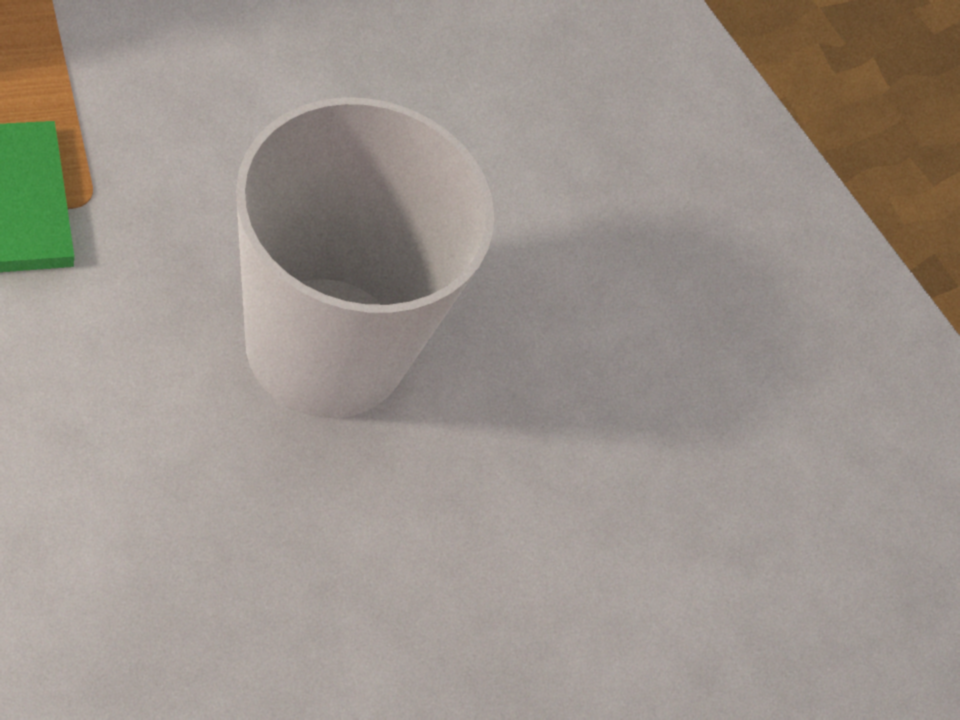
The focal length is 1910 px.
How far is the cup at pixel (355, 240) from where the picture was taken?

28.7 inches.

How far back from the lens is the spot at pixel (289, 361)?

26.9 inches.

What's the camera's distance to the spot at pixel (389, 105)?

26.6 inches.

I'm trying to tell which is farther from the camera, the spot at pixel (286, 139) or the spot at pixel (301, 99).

The spot at pixel (301, 99).

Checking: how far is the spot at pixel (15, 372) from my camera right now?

27.7 inches.

